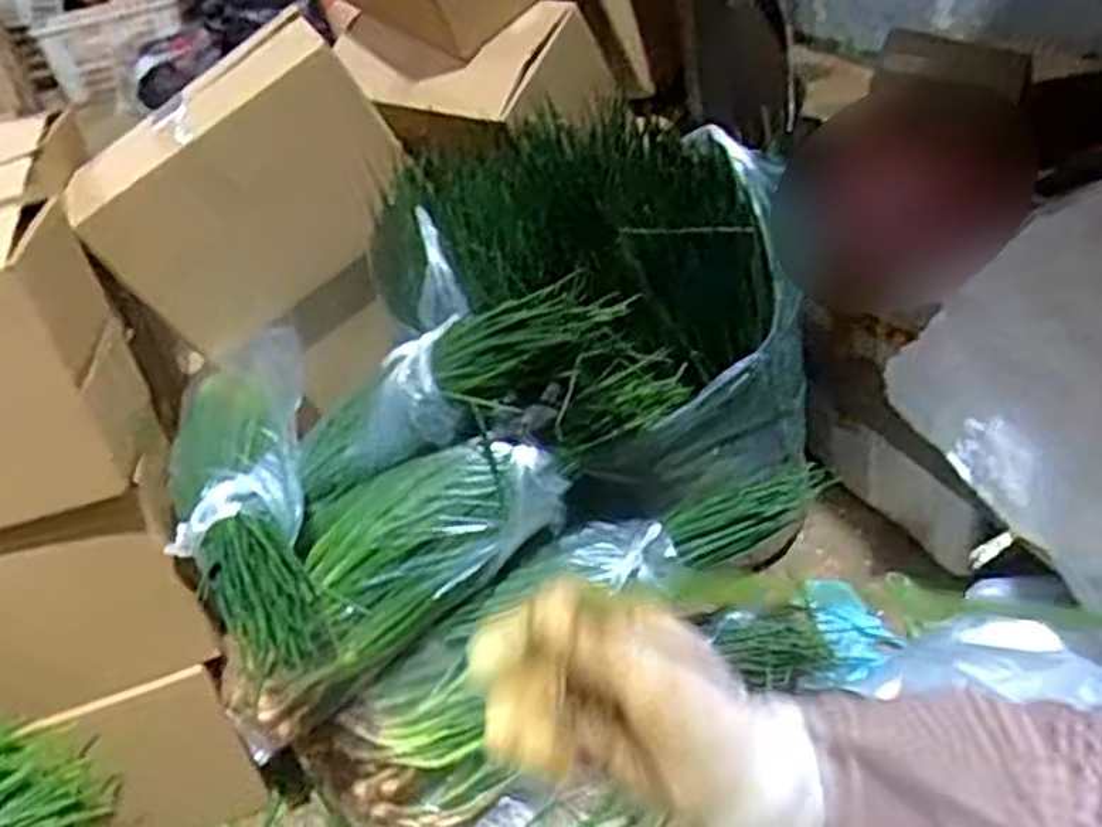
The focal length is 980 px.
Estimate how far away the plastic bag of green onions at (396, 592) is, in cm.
100.0
